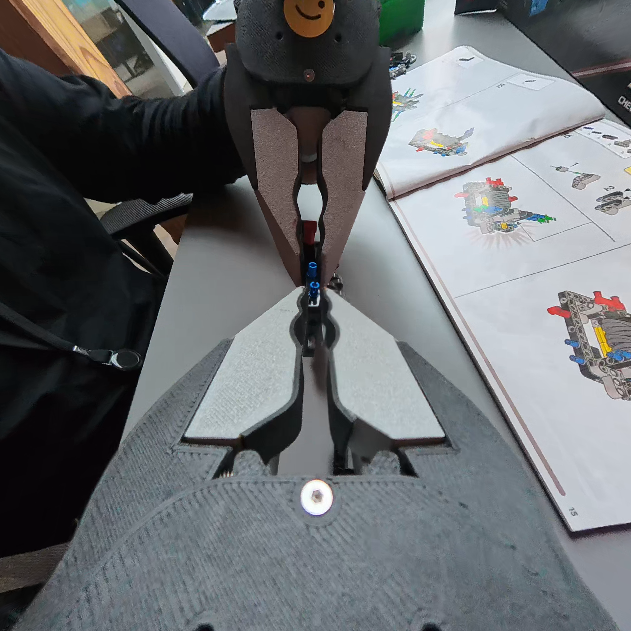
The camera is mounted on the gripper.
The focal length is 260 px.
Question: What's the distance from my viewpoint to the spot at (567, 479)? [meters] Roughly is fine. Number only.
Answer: 0.13

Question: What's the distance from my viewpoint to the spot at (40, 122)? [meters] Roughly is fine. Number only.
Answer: 0.29

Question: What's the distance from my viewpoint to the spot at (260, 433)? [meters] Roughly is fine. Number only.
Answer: 0.07

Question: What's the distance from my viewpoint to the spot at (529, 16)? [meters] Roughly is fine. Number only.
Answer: 0.33

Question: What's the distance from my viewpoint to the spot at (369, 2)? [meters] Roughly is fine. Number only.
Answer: 0.13

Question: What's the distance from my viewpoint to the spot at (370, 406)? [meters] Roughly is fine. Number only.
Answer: 0.07

